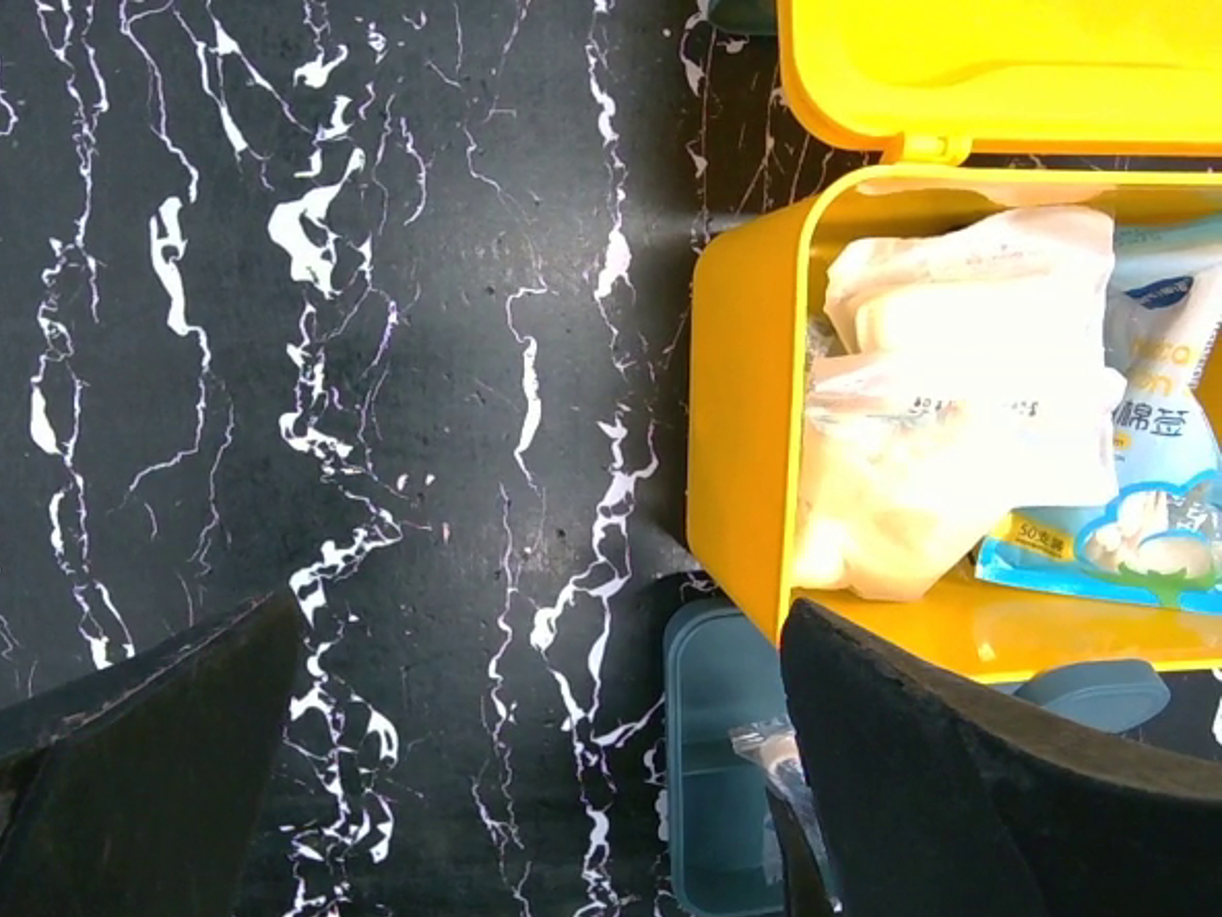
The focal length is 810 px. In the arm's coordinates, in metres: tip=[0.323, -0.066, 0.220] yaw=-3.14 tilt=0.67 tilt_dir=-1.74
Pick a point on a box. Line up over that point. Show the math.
Box: at (921, 81)
Spot straight below the gripper: (480, 445)
Error right in the image ≈ 0.129 m
Error up in the image ≈ 0.124 m
Image right, in the arm's axes = (cos(yaw), sin(yaw)) = (cos(-3.14), sin(-3.14)) = (-1.000, -0.002)
Image up, in the arm's axes = (-sin(yaw), cos(yaw)) = (0.002, -1.000)
Move = error right · image right + error up · image up = 0.129 · (-1.000, -0.002) + 0.124 · (0.002, -1.000) = (-0.129, -0.124) m
New position = tip + move = (0.323, -0.066) + (-0.129, -0.124) = (0.194, -0.190) m
Length of the move = √((-0.129)² + (-0.124)²) = 0.179 m
Lined up to begin with (within 0.02 m)? 0.179 ≥ 0.02, so no
